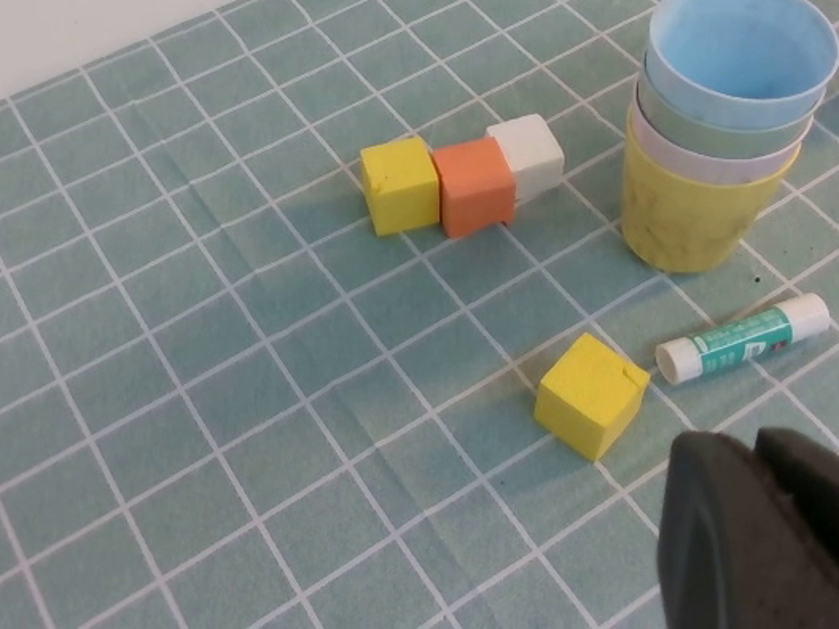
the orange block width estimate - 0.038 meters
estimated 3D distance, the orange block located at 476,179 to the blue cup located at 742,56 - 0.136 meters
